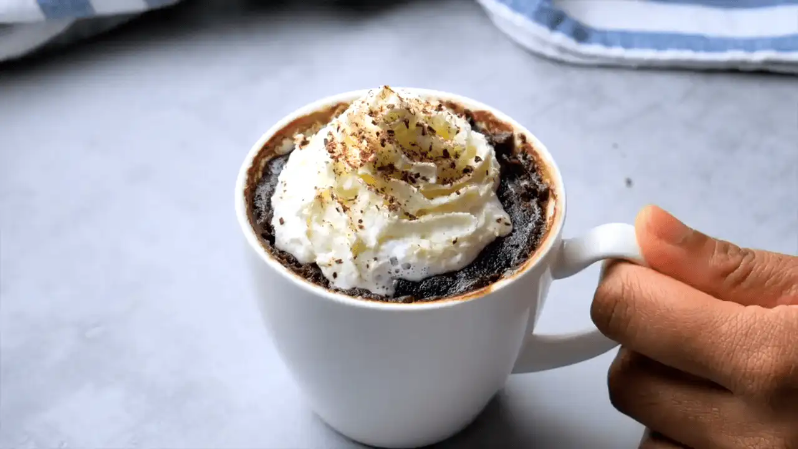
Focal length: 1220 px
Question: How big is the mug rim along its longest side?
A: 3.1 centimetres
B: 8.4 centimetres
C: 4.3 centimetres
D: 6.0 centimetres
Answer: B

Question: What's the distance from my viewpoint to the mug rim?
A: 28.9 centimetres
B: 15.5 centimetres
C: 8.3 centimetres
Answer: A

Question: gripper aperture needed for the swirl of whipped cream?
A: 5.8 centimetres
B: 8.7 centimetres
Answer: A

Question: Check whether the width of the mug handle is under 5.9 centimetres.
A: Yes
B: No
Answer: A

